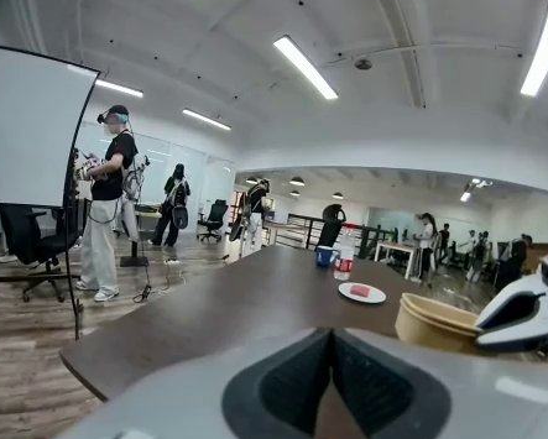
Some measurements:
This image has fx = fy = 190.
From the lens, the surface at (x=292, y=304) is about 44 centimetres away.
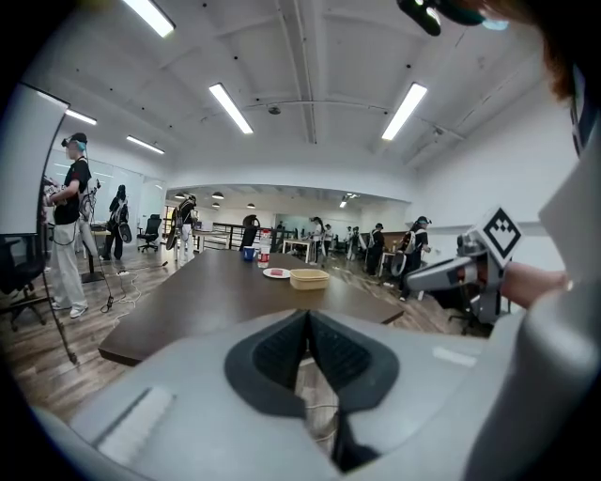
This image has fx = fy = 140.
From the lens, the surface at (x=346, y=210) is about 502 centimetres away.
